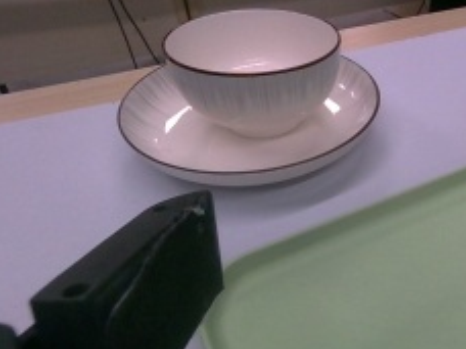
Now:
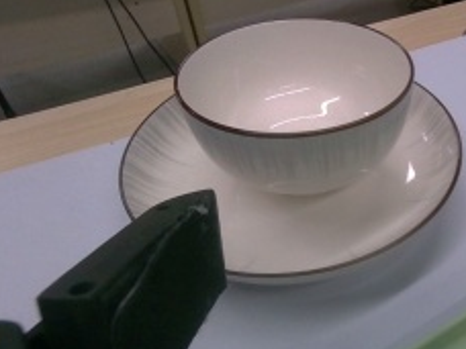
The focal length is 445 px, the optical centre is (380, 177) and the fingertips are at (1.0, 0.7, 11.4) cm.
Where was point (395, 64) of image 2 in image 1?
[327, 37]
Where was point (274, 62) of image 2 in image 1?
[243, 38]
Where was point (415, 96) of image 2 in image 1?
[344, 64]
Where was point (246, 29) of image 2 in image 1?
[222, 14]
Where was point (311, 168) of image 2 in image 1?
[256, 104]
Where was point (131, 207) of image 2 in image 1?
[129, 137]
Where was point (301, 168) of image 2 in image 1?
[249, 103]
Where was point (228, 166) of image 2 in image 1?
[198, 103]
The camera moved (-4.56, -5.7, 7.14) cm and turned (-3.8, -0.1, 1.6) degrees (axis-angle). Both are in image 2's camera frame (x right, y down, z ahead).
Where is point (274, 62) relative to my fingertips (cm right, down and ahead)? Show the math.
Same point in image 1: (243, 38)
Lens distortion: small
Corrected for the turn = (243, 38) rotated by (3.8, 0.1, -1.6) degrees = (236, 9)
Parallax in y = 9 - 62 = -53 px
Pixels from centre = 9 - 177 = -168 px
Depth = (focal length × move down - pixels from centre × move ahead) / parallax = (445 × (-5.7) - (-168) × 7.14) / (-53) = (-2536.5 - (-1199.52)) / (-53) = -1336.98 / (-53) = 25.2 cm
Right of the camera = (x - centre x) × depth / focal length = (274 - 380) × 25.2 / 445 = -6.0 cm
Down from the camera = (y - centre y) × depth / focal length = (62 - 177) × 25.2 / 445 = -6.5 cm
From the fingertips = (right, down, depth) - fingertips = (-6.0, -6.5, 25.2) - (1.0, 0.7, 11.4) = (-7.0, -7.2, 13.8) cm
Would the fingertips close on that exact spot? no
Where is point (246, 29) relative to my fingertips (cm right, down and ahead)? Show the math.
Same point in image 1: (222, 14)
Lens distortion: small
Corrected for the turn = (222, 14) rotated by (3.8, 0.1, -1.6) degrees = (214, -16)
Parallax in y = -16 - 29 = -45 px
Pixels from centre = -16 - 177 = -193 px
Depth = (focal length × move down - pixels from centre × move ahead) / parallax = (445 × (-5.7) - (-193) × 7.14) / (-45) = (-2536.5 - (-1378.02)) / (-45) = -1158.48 / (-45) = 25.7 cm
Right of the camera = (x - centre x) × depth / focal length = (246 - 380) × 25.7 / 445 = -7.7 cm
Down from the camera = (y - centre y) × depth / focal length = (29 - 177) × 25.7 / 445 = -8.5 cm
From the fingertips = (right, down, depth) - fingertips = (-7.7, -8.5, 25.7) - (1.0, 0.7, 11.4) = (-8.7, -9.2, 14.3) cm
Would the fingertips close on that exact spot? no
